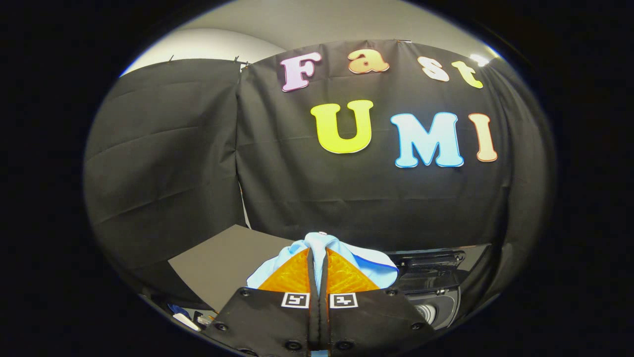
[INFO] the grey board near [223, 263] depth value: 291 millimetres
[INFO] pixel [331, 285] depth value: 77 millimetres
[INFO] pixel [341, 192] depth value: 859 millimetres
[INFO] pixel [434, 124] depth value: 587 millimetres
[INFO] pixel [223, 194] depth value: 795 millimetres
